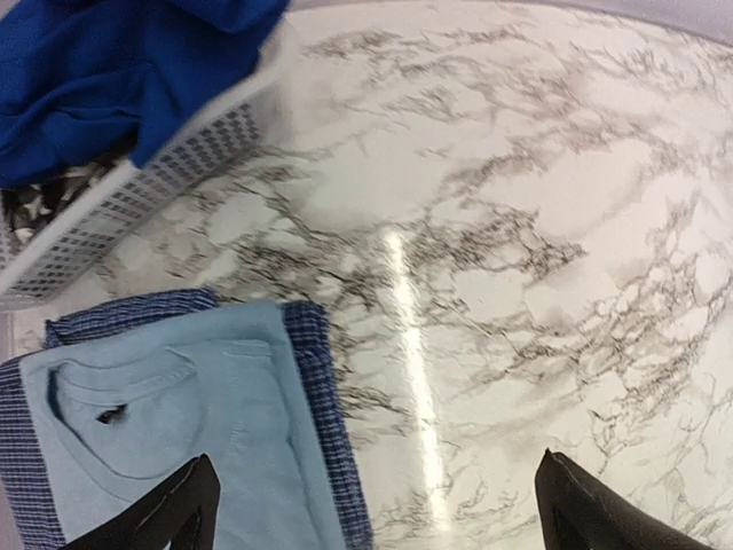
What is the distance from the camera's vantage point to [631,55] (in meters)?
0.356

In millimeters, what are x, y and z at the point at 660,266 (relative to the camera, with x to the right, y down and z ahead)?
(271, -16, 297)

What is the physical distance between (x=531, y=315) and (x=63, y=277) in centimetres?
38.8

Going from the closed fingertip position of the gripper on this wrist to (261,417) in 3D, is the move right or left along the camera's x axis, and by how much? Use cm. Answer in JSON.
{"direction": "left", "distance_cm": 7.0}

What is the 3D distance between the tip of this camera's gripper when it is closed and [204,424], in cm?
16.1

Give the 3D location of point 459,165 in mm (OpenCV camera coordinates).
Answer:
(72, -98, 309)

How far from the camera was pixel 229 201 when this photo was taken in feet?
0.975

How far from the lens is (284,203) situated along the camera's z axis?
0.298m

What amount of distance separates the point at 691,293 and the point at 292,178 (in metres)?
0.391

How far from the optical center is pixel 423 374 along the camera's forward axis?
273 millimetres

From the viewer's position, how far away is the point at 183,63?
170 mm

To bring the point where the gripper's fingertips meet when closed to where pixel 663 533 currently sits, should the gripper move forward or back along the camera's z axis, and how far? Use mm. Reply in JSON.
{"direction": "back", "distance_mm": 45}

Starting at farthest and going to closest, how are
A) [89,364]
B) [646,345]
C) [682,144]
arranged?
[682,144] → [646,345] → [89,364]

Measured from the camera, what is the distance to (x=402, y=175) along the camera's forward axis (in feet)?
1.002

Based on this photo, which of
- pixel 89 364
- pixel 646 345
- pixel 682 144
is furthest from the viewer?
pixel 682 144

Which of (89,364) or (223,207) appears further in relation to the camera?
(223,207)

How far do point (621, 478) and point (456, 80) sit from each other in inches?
15.41

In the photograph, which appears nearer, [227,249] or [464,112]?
[227,249]

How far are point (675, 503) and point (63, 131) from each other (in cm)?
59.5

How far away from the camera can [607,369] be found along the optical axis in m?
0.276

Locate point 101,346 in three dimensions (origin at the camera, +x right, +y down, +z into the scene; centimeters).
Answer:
(-19.2, 4.5, 22.3)

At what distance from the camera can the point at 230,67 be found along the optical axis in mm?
190

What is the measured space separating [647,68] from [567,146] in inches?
8.74

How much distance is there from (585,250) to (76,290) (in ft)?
1.483

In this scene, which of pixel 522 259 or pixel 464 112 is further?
pixel 464 112

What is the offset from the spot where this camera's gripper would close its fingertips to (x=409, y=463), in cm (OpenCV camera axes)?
(2.5, 7.8, 16.6)

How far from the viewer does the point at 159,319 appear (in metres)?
0.246
